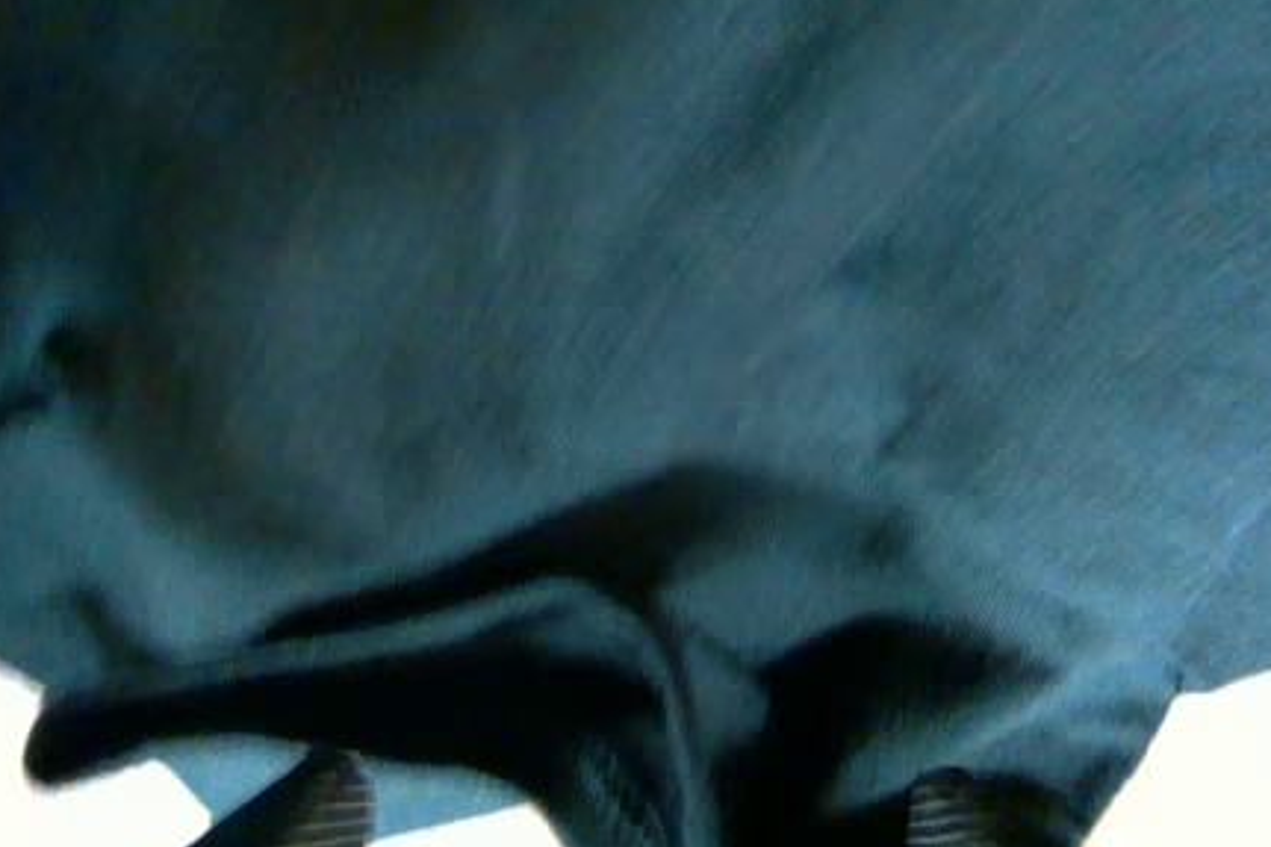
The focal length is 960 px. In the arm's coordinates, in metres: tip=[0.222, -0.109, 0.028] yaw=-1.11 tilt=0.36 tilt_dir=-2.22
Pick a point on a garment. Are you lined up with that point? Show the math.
Garment: at (765, 358)
Going straight down, the gripper lands at: (600, 584)
Error right in the image ≈ 0.019 m
Error up in the image ≈ 0.027 m
Image right, in the arm's axes = (cos(yaw), sin(yaw)) = (cos(-1.11), sin(-1.11)) = (0.445, -0.896)
Image up, in the arm's axes = (-sin(yaw), cos(yaw)) = (0.896, 0.445)
Move = error right × image right + error up × image up = 0.019 × (0.445, -0.896) + 0.027 × (0.896, 0.445) = (0.033, -0.005) m
Goal = tip + move = (0.222, -0.109) + (0.033, -0.005) = (0.255, -0.114) m
Length of the move = √(0.033² + (-0.005)²) = 0.033 m
Lined up (within 0.02 m)? 0.033 ≥ 0.02, so no
